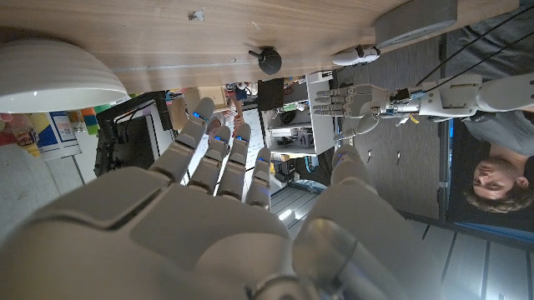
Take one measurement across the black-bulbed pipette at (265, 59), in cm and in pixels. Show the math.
True size ≈ 5.2 cm
Edges: (258, 65), (276, 51)
Apparent size = √((276 − 258)² + (65 − 51)²) = 23 px
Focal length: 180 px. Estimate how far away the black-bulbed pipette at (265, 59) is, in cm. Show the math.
Distance from the camera = focal length × true size ÷ apparent size = 180 × 5.2 ÷ 23 = 40.7 cm
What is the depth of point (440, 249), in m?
1.85
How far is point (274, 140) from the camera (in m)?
2.83
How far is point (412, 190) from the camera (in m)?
2.12
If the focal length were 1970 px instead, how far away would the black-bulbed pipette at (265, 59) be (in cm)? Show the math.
Distance from the camera = focal length × true size ÷ apparent size = 1970 × 5.2 ÷ 23 = 445.4 cm
